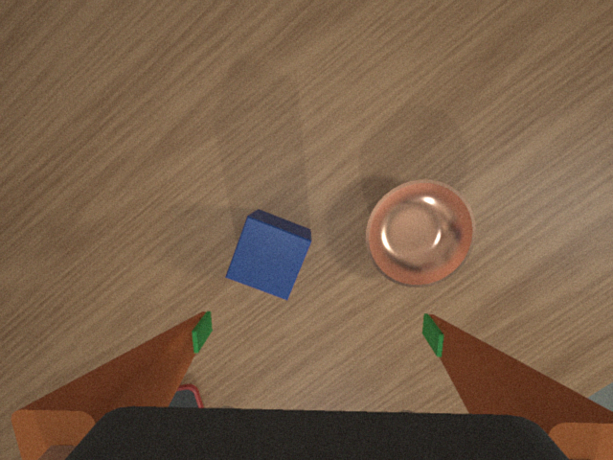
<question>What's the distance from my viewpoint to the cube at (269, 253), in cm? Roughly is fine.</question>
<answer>24cm.</answer>
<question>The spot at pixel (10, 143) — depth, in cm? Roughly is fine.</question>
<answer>27cm.</answer>
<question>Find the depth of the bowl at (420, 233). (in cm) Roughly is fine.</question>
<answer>29cm.</answer>
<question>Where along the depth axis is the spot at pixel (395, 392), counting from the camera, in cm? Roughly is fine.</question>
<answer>32cm.</answer>
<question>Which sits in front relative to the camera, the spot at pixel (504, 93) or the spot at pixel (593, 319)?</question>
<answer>The spot at pixel (504, 93).</answer>
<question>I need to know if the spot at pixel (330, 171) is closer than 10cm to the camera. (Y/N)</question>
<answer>N.</answer>
